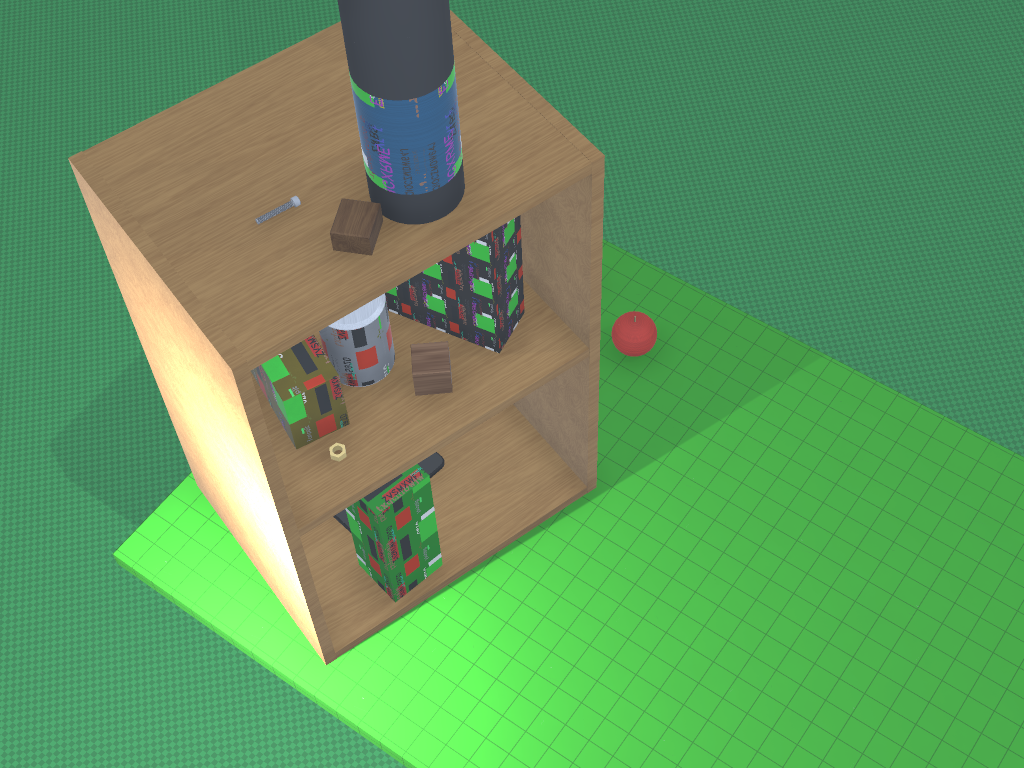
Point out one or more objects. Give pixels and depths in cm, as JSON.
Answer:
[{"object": "block", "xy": [356, 226], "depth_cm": 133.9}, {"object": "bolt", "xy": [279, 209], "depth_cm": 137.9}]

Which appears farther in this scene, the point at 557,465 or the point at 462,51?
the point at 557,465

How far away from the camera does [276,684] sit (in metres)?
2.539

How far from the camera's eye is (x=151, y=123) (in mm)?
1455

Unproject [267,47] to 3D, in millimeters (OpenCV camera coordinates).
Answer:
(-546, -751, 3408)

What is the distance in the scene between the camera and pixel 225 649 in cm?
257.8

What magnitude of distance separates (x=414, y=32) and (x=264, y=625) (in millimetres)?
865

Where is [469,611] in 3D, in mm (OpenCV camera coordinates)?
(-50, 270, 1814)

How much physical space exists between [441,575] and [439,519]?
77 millimetres

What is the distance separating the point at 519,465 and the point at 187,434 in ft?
1.366

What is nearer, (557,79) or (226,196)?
(226,196)

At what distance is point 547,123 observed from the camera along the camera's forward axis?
4.719 feet

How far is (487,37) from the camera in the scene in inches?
133.97

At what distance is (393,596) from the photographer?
5.891 ft

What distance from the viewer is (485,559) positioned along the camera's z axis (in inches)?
72.86

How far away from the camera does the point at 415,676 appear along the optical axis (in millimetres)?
1769

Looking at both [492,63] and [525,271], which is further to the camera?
[525,271]

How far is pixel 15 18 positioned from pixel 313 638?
89.08 inches
